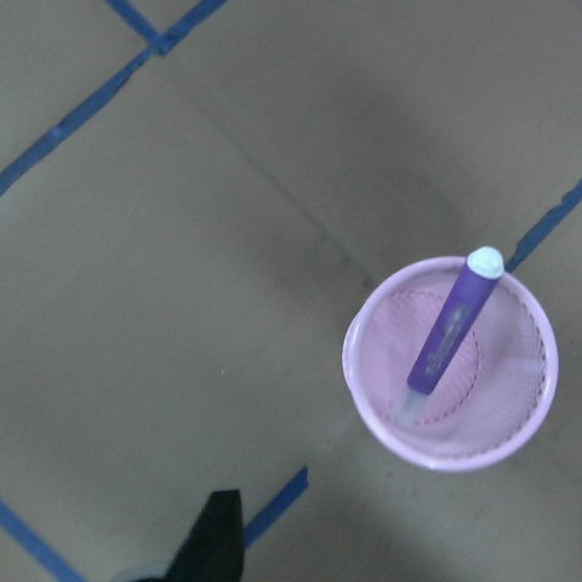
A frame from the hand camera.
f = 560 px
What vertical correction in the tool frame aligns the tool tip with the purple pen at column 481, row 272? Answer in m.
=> The up/down move of the end effector in its own frame that lines it up with the purple pen at column 481, row 272 is 0.059 metres up.
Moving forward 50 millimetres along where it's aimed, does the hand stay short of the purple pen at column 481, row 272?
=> yep
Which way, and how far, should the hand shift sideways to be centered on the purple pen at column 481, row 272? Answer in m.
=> The left/right gap between the gripper fingers and the purple pen at column 481, row 272 measures 0.031 metres to the right.
